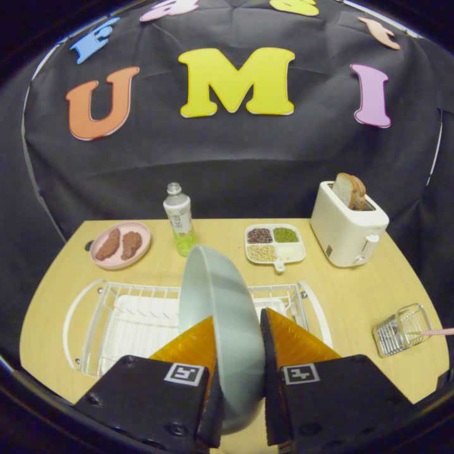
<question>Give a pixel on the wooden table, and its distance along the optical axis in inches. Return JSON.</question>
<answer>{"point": [369, 296], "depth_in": 17}</answer>
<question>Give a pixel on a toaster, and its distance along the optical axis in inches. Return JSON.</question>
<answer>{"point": [347, 227], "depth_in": 17}</answer>
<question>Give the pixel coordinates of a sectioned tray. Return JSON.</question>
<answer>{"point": [275, 243]}</answer>
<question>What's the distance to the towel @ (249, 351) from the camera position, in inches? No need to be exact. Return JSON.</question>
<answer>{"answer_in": null}</answer>
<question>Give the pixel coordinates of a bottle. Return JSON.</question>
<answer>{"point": [178, 217]}</answer>
